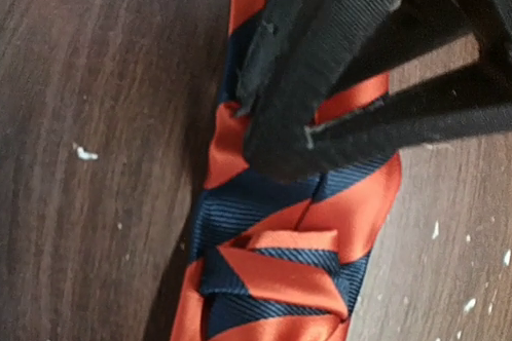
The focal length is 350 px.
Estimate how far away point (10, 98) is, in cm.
9.1
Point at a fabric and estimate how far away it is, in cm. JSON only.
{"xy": [273, 275], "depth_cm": 8.9}
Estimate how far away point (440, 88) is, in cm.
6.3
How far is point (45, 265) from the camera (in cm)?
9.4
